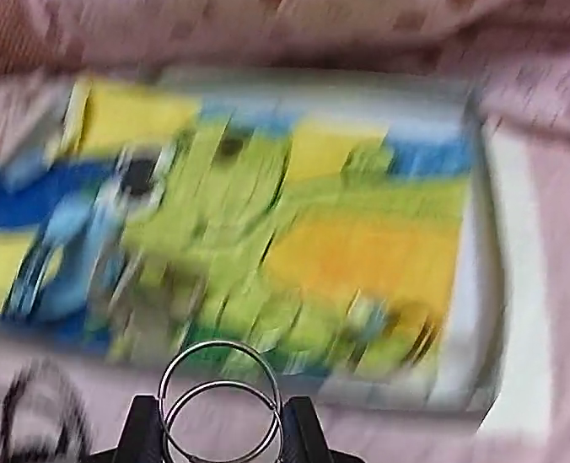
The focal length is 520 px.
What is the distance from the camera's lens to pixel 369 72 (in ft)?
1.473

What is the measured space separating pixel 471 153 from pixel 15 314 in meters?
0.313

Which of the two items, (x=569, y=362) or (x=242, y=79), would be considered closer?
(x=569, y=362)

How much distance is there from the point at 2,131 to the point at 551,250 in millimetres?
494

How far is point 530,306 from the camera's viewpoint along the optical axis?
0.884 feet

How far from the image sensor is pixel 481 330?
26.0cm

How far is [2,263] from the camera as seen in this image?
32.8cm

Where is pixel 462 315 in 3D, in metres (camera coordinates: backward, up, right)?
(-0.269, -0.044, 0.098)

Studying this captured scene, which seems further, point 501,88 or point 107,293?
point 501,88

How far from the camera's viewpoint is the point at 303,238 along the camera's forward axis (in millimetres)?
320

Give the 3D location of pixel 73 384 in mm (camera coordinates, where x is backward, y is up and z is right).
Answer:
(-255, -82, -113)

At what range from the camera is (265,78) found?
40.1cm

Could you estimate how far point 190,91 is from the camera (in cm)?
41.8

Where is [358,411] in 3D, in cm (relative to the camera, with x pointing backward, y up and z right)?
(-23.3, -8.4, 3.6)

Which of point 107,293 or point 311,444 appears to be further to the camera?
point 107,293

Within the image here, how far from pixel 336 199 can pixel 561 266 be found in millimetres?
152

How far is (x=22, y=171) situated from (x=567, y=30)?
45.8 centimetres

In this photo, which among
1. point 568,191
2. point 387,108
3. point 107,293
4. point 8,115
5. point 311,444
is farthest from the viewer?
point 8,115

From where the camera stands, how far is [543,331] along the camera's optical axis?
0.256 m

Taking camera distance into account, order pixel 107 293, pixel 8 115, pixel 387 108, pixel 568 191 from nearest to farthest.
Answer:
pixel 107 293 < pixel 568 191 < pixel 387 108 < pixel 8 115

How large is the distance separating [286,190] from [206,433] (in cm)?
17.6

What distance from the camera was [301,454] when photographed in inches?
3.86

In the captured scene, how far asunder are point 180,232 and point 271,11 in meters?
0.184
